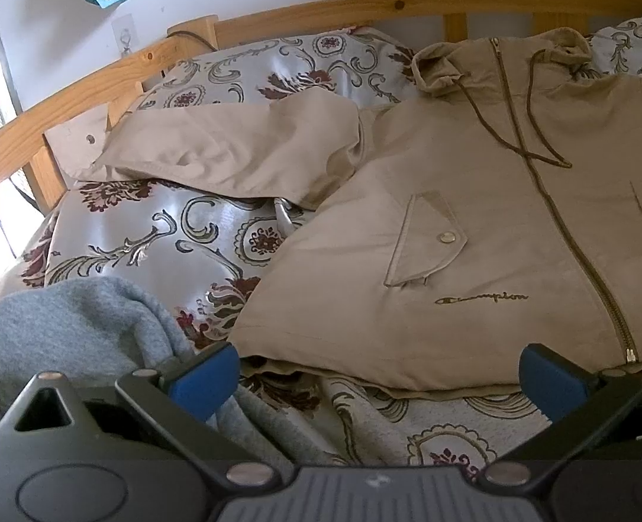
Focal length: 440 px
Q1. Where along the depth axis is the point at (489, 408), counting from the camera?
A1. The depth is 27.1 centimeters.

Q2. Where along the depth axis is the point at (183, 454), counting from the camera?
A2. The depth is 6.8 centimeters.

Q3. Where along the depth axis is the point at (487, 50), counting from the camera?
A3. The depth is 57.9 centimeters.

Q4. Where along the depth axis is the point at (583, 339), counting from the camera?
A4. The depth is 28.5 centimeters.

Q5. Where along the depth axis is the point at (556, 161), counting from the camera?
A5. The depth is 50.0 centimeters.

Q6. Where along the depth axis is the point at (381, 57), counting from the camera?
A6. The depth is 75.3 centimeters.

